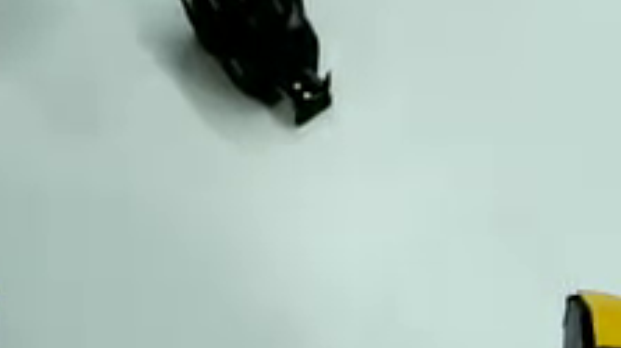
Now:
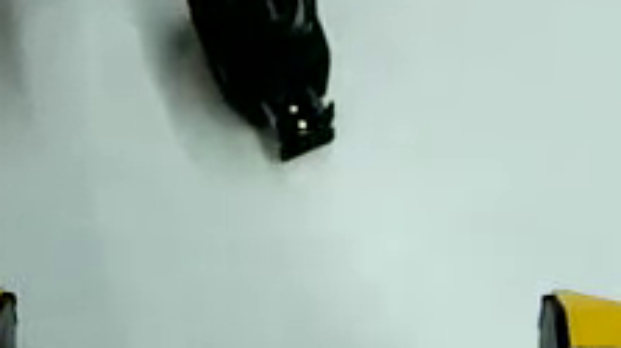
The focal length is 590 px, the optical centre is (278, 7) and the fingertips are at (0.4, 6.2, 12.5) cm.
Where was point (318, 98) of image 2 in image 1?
[314, 74]
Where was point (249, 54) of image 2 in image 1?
[259, 47]
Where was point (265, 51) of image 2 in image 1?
[270, 44]
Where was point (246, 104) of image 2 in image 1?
[258, 87]
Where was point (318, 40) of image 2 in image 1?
[308, 30]
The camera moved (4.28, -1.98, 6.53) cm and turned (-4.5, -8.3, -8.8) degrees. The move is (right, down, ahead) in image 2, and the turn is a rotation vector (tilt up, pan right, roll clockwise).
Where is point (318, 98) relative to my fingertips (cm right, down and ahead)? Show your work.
Match in image 1: (314, 74)
Lens distortion: small
Corrected for the turn = (314, 74) rotated by (4.5, 8.3, 8.8) degrees = (393, 40)
Parallax in x = 393 - 318 = 75 px
Pixels from centre = 393 - 278 = 115 px
Depth = (focal length * move right - pixels from centre * move ahead) / parallax = (590 * 4.28 - 115 * 6.53) / 75 = (2525.2 - 750.95) / 75 = 1774.25 / 75 = 23.7 cm
Right of the camera = (x - centre x) * depth / focal length = (318 - 278) * 23.7 / 590 = 1.6 cm
Down from the camera = (y - centre y) * depth / focal length = (98 - 7) * 23.7 / 590 = 3.7 cm
Offset = (right, down, depth) - fingertips = (1.6, 3.7, 23.7) - (0.4, 6.2, 12.5) = (1.2, -2.5, 11.2) cm
Between the fingers? no
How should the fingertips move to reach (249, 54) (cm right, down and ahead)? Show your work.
Match in image 1: (259, 47)
Lens distortion: small
Corrected for the turn = (259, 47) rotated by (4.5, 8.3, 8.8) degrees = (342, 4)
Parallax in x = 342 - 249 = 93 px
Pixels from centre = 342 - 278 = 64 px
Depth = (focal length * move right - pixels from centre * move ahead) / parallax = (590 * 4.28 - 64 * 6.53) / 93 = (2525.2 - 417.92) / 93 = 2107.28 / 93 = 22.7 cm
Right of the camera = (x - centre x) * depth / focal length = (249 - 278) * 22.7 / 590 = -1.1 cm
Down from the camera = (y - centre y) * depth / focal length = (54 - 7) * 22.7 / 590 = 1.8 cm
Offset = (right, down, depth) - fingertips = (-1.1, 1.8, 22.7) - (0.4, 6.2, 12.5) = (-1.5, -4.4, 10.2) cm
Between the fingers? no
